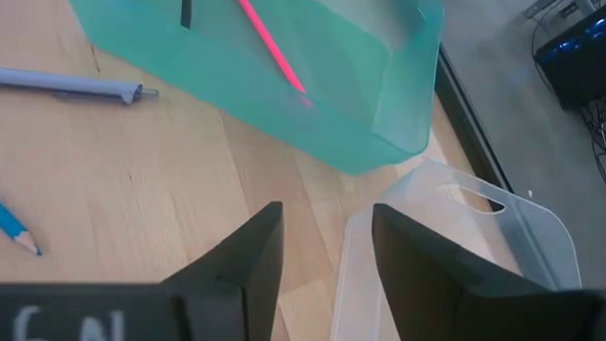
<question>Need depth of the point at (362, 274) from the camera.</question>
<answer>It's about 24.7 centimeters away.</answer>
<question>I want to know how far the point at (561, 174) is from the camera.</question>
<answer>It's roughly 177.3 centimeters from the lens.</answer>
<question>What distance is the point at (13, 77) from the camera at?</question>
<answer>Its depth is about 19.0 centimeters.</answer>
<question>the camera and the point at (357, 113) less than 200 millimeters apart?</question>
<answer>No.</answer>
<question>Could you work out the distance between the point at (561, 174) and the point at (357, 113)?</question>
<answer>roughly 197.7 centimeters</answer>
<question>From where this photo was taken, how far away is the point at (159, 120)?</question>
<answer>Somewhere near 22.8 centimeters.</answer>
